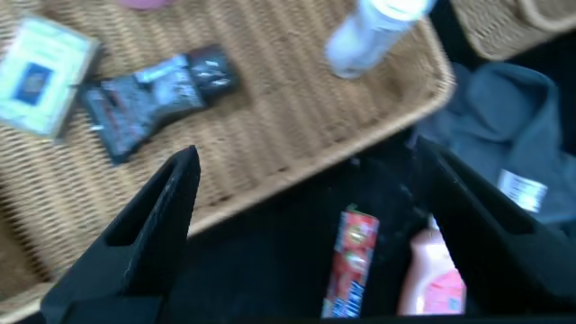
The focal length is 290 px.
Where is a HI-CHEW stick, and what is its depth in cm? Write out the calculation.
Location: (354, 265)
Endpoints: (333, 261), (368, 268)
Apparent span = sqrt((368 - 333)^2 + (268 - 261)^2) = 36 px
True span ≈ 3.3 cm
Distance = focal length * true span / apparent span = 290 * 3.3 / 36 = 26.6 cm
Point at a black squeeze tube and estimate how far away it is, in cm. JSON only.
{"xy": [158, 90], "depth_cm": 23.6}
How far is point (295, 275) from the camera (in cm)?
28.1
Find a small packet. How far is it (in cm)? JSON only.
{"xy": [40, 76], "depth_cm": 24.1}
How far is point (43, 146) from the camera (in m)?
0.259
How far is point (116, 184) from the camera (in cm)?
26.4
